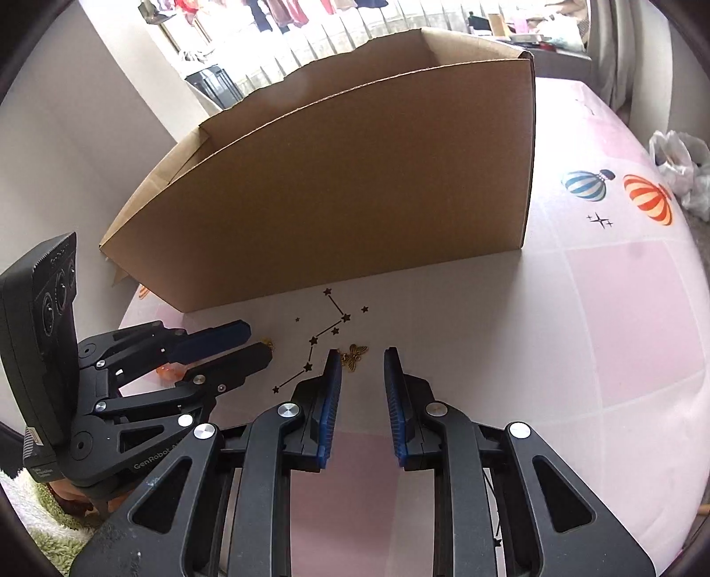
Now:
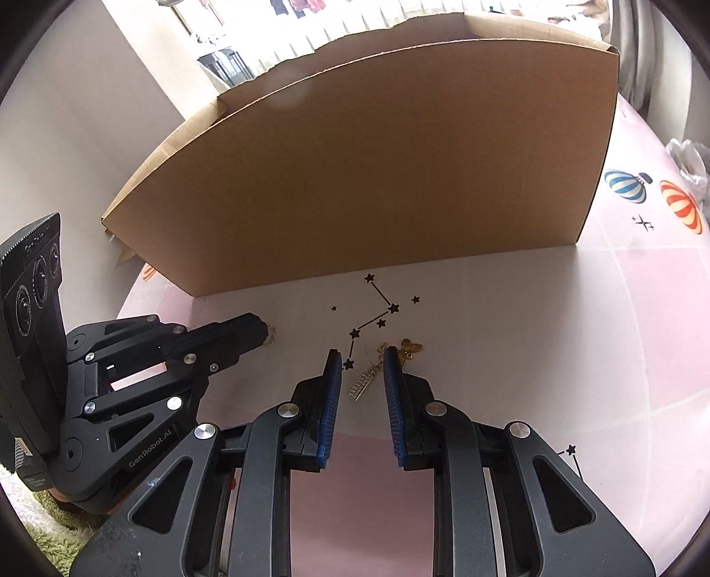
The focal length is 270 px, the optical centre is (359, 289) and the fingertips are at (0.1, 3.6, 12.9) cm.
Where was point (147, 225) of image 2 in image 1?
[140, 250]
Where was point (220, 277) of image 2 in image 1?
[207, 295]
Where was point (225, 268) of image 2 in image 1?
[211, 286]
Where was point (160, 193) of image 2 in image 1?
[152, 222]
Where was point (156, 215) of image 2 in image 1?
[149, 241]
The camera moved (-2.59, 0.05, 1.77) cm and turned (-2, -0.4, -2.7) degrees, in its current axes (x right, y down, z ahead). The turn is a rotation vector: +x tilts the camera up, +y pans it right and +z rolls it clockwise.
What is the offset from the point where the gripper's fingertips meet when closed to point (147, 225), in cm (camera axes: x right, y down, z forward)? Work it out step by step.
Match in image 1: (140, 250)
Lens distortion: too large to triangulate
Depth by eye ≈ 14.0 cm
Right of the camera ≈ -14.7 cm
Down from the camera ≈ -4.5 cm
From the fingertips = (right, down, depth) − fingertips = (-14.7, -4.5, 14.0) − (0.1, 3.6, 12.9) = (-14.8, -8.1, 1.1) cm
Between the fingers? no
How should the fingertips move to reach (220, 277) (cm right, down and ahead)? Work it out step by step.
Match in image 1: (207, 295)
Lens distortion: too large to triangulate
Depth by eye ≈ 19.4 cm
Right of the camera ≈ -11.0 cm
Down from the camera ≈ -1.0 cm
From the fingertips = (right, down, depth) − fingertips = (-11.0, -1.0, 19.4) − (0.1, 3.6, 12.9) = (-11.1, -4.6, 6.5) cm
Between the fingers? no
